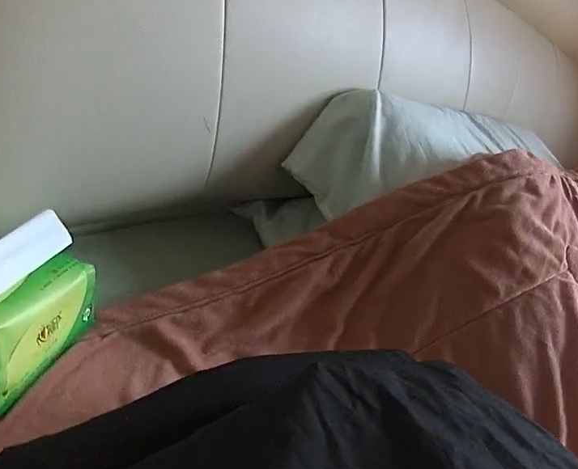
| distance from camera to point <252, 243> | 22.0 in |
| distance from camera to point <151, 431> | 7.8 in |
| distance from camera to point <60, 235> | 13.3 in |
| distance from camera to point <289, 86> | 19.3 in |
